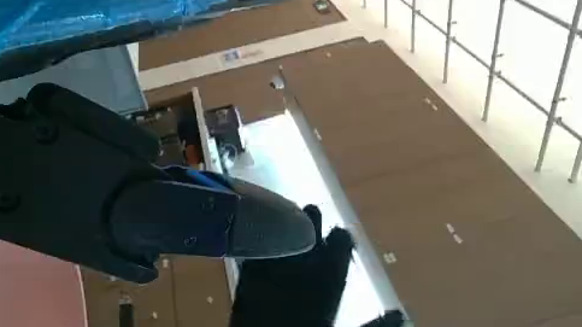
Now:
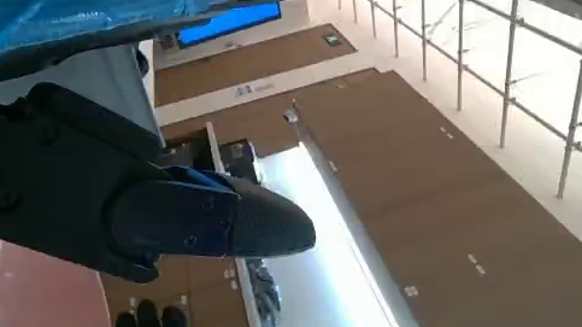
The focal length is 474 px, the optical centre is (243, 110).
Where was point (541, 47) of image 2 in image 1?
[530, 21]
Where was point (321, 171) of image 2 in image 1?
[305, 139]
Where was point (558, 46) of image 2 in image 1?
[547, 20]
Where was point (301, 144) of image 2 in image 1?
[287, 111]
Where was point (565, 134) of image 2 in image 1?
[547, 109]
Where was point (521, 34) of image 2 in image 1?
[510, 7]
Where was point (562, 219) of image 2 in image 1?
[538, 191]
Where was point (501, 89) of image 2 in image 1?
[488, 63]
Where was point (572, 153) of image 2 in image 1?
[553, 128]
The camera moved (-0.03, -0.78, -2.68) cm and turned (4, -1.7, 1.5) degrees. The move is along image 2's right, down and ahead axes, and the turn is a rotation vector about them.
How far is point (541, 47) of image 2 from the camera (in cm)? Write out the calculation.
Match in image 1: (530, 21)
Lens distortion: small
Corrected for the turn = (530, 21) rotated by (-4, 1.7, -1.5) degrees = (544, 46)
Disparity in x = 544 − 541 = 3 px, too small to triangulate
Estimated depth ≈ 306.9 cm
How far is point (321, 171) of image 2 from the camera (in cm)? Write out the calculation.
Match in image 1: (305, 139)
Lens distortion: small
Corrected for the turn = (305, 139) rotated by (-4, 1.7, -1.5) degrees = (321, 171)
Disparity in x = 321 − 321 = 0 px, too small to triangulate
Estimated depth ≈ 330.6 cm
